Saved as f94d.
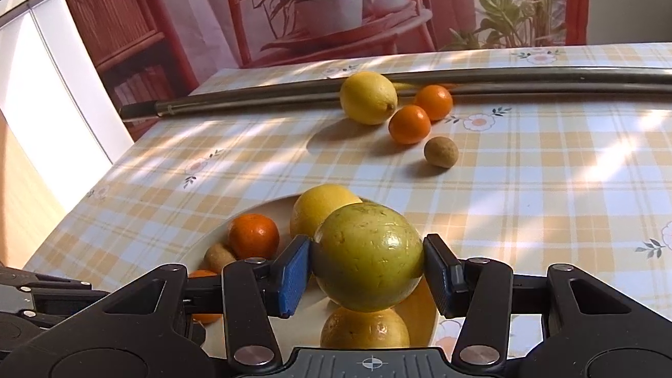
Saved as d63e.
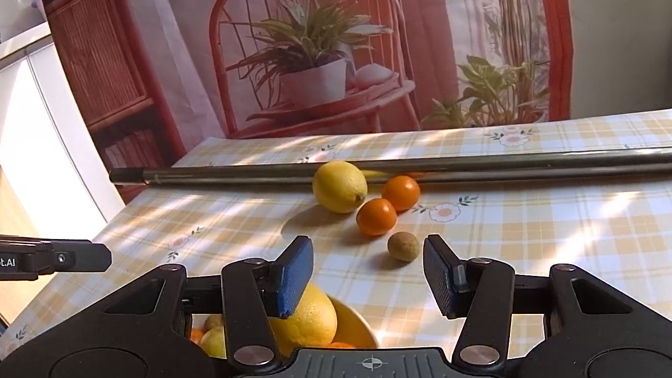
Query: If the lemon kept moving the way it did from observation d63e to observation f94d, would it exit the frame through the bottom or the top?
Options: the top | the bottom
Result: the top
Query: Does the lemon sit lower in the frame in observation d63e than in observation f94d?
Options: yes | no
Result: yes
